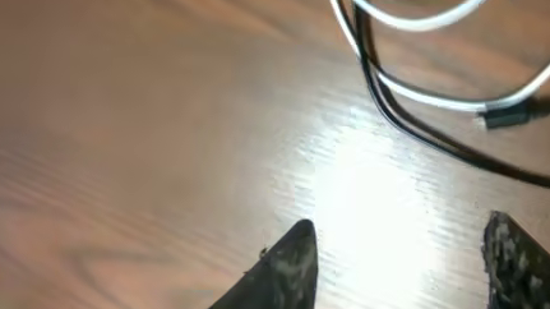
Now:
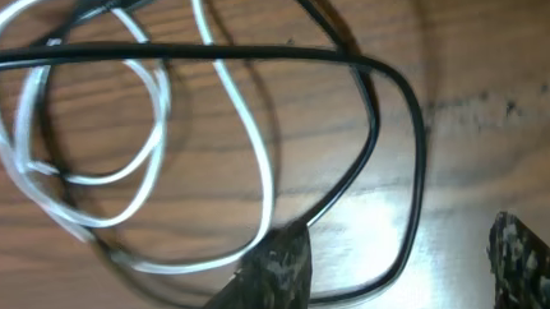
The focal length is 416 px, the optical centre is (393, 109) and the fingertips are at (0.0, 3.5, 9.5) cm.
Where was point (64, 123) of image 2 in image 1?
out of view
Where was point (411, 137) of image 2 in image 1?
out of view
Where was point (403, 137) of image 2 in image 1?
out of view
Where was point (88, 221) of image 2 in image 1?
[365, 7]
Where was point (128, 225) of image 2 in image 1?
[388, 35]
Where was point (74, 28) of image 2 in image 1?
out of view
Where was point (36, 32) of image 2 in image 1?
out of view
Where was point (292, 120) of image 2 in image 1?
out of view
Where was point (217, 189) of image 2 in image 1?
[497, 40]
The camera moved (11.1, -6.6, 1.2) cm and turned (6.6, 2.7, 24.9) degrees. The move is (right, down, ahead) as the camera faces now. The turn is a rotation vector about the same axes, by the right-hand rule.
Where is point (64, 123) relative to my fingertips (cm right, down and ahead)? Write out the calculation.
Match in image 1: out of view, so can't triangulate
Depth ≈ 19.8 cm
Right of the camera ≈ -15.9 cm
Down from the camera ≈ 0.7 cm
From the fingertips = (right, down, depth) − fingertips = (-15.9, 0.7, 19.8) − (0.0, 3.5, 9.5) = (-15.9, -2.8, 10.3) cm
Between the fingers? no
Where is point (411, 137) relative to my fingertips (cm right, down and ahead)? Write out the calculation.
Match in image 1: out of view, so can't triangulate
Depth ≈ 18.2 cm
Right of the camera = (x − centre x) × depth / focal length = (411 − 393) × 18.2 / 416 = 0.8 cm
Down from the camera = (y − centre y) × depth / focal length = (137 − 109) × 18.2 / 416 = 1.2 cm
From the fingertips = (right, down, depth) − fingertips = (0.8, 1.2, 18.2) − (0.0, 3.5, 9.5) = (0.8, -2.3, 8.7) cm
Between the fingers? no
